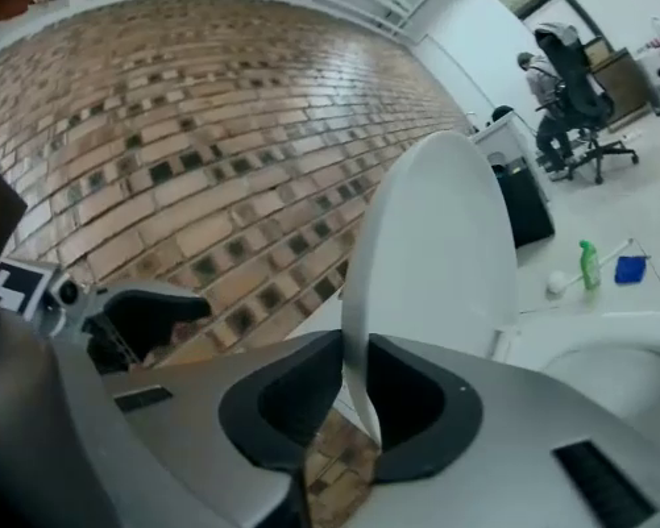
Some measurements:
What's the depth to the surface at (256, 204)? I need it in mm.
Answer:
~440 mm
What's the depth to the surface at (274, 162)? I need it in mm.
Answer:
~479 mm
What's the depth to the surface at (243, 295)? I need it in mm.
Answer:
~395 mm
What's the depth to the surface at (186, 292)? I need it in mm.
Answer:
~161 mm
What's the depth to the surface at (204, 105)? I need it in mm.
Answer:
~404 mm
